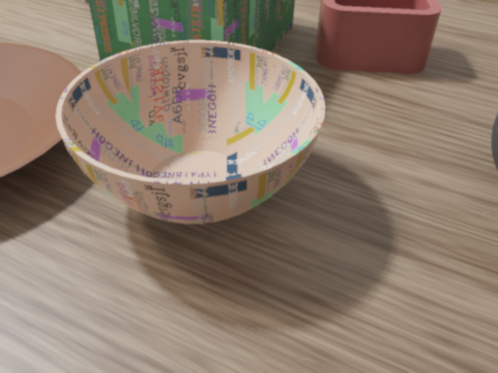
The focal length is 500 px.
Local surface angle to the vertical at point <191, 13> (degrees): 0°
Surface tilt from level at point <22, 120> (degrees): 0°
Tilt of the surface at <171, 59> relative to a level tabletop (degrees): 76°
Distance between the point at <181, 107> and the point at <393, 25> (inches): 6.4 inches
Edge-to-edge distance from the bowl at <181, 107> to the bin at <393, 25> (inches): 4.0 inches
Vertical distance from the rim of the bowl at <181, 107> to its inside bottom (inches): 2.0 inches
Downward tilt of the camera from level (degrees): 41°
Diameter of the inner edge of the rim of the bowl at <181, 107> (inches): 4.6 inches
